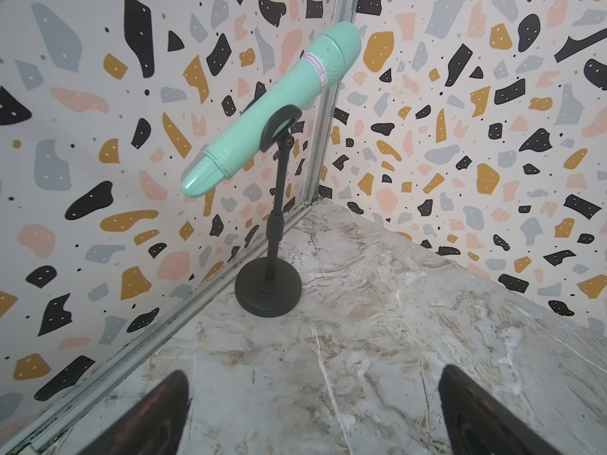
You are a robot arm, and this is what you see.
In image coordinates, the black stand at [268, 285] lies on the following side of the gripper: left.
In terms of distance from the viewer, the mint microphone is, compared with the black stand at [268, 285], closer.
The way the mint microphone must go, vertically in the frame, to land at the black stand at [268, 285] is down.
